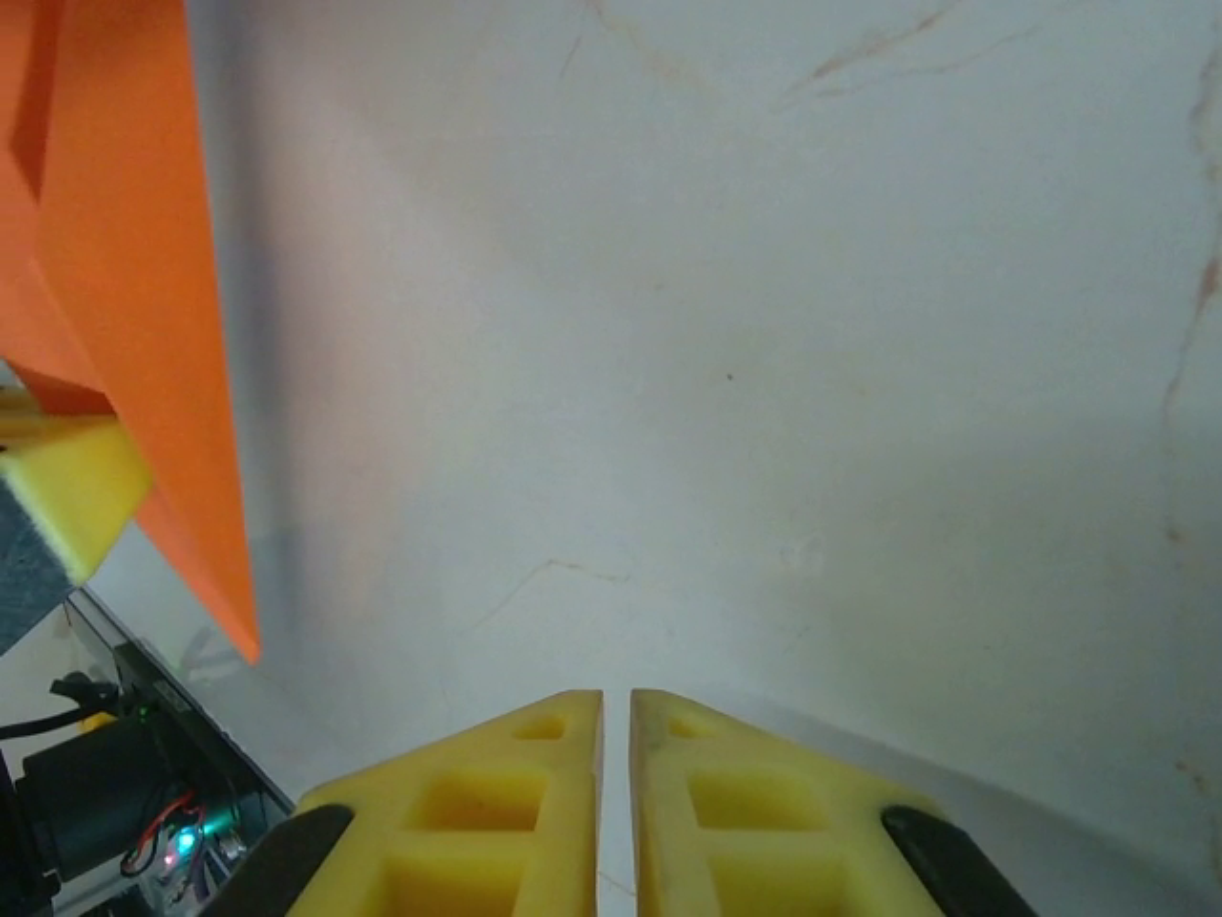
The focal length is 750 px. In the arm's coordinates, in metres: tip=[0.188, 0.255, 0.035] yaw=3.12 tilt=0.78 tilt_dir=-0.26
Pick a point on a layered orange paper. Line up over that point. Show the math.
Layered orange paper: at (107, 272)
Going straight down, the gripper lands at: (737, 648)
Error right in the image: about -0.138 m
Error up in the image: about 0.050 m
Image right, in the arm's axes = (cos(yaw), sin(yaw)) = (cos(3.12), sin(3.12)) = (-1.000, 0.022)
Image up, in the arm's axes = (-sin(yaw), cos(yaw)) = (-0.022, -1.000)
Move = error right * image right + error up * image up = -0.138 * (-1.000, 0.022) + 0.050 * (-0.022, -1.000) = (0.137, -0.053) m
New position = tip + move = (0.188, 0.255) + (0.137, -0.053) = (0.325, 0.202) m
Distance to move = sqrt(0.137^2 + (-0.053)^2) = 0.147 m
Lined up before moving (within 0.02 m)? 0.147 >= 0.02, so no
